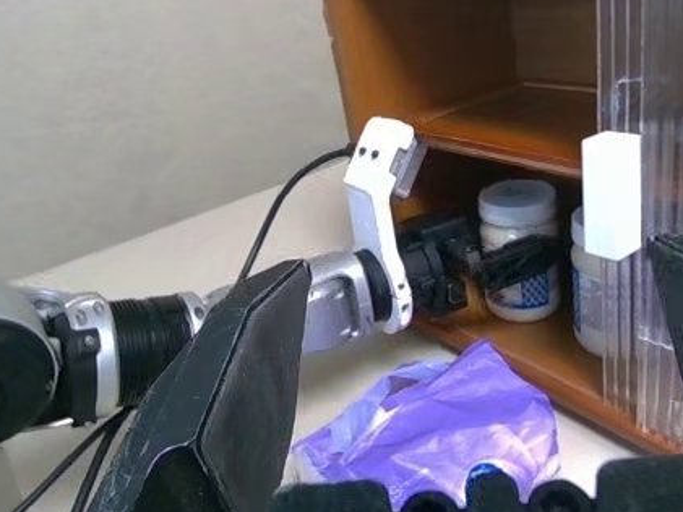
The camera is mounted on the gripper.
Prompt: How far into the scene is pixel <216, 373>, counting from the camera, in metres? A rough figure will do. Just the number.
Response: 0.08

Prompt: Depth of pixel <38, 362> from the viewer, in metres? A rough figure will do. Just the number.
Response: 0.29

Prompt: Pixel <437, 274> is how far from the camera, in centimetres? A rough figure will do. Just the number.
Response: 43

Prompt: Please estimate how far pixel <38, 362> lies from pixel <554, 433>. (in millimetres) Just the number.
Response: 252

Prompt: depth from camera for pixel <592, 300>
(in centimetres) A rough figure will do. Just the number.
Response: 39

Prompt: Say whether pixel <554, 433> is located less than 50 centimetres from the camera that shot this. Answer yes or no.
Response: Yes.

